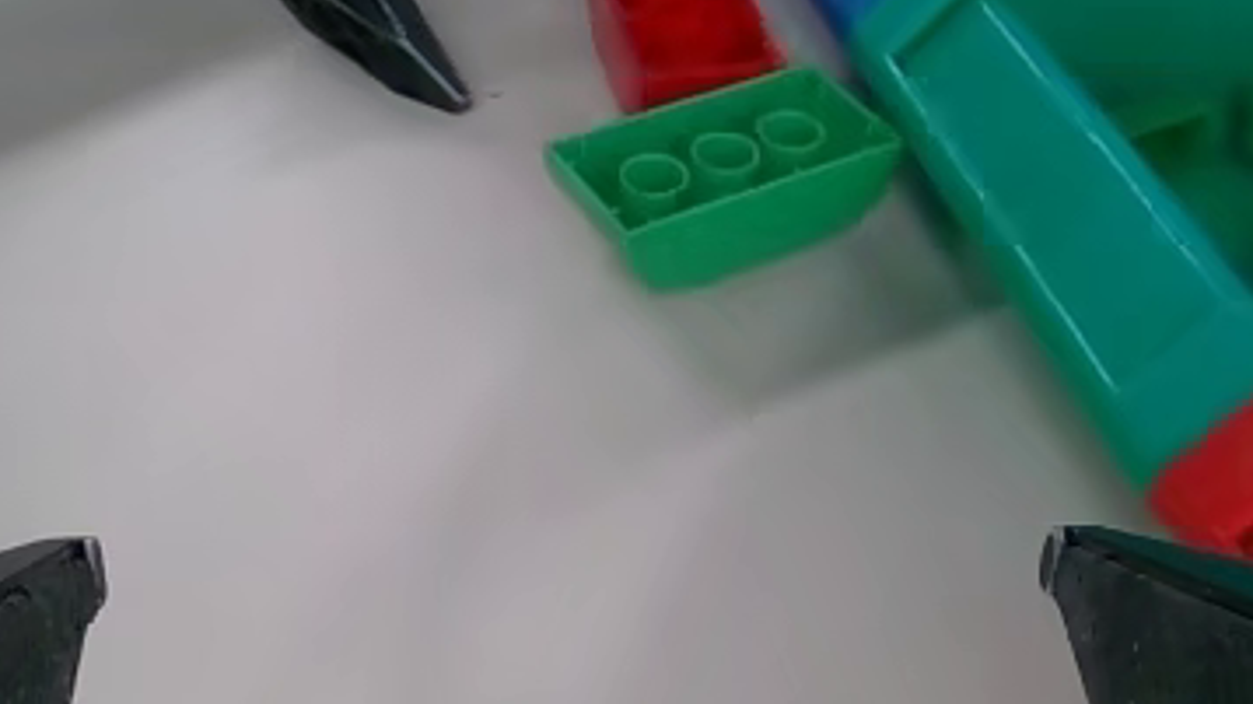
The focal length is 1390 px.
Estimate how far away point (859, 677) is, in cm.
20.5
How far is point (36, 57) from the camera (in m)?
0.32
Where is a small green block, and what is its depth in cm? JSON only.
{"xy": [726, 180], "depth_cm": 25.2}
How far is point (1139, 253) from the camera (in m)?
0.21
